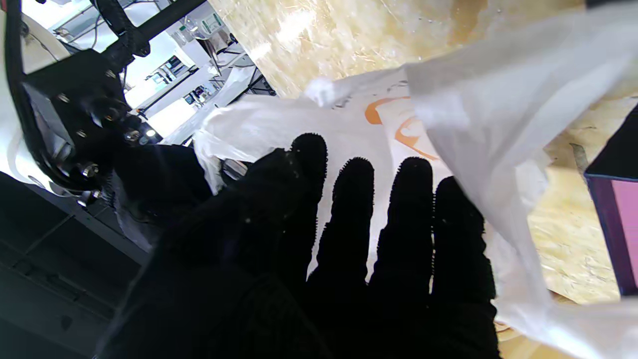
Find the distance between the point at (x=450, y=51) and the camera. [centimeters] 24.0 centimeters
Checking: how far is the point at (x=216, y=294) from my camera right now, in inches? 2.2 inches
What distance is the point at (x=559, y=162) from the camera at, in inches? 9.3 inches
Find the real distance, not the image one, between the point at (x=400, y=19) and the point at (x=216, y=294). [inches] 11.3 inches
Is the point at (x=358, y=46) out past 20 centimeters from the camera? Yes
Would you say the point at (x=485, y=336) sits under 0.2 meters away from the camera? Yes
